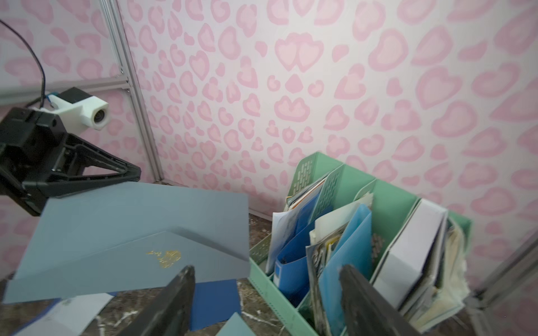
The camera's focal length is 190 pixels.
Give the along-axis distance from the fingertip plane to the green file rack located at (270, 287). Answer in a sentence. The axial distance from the jaws to the green file rack located at (270, 287) is 0.200 metres.
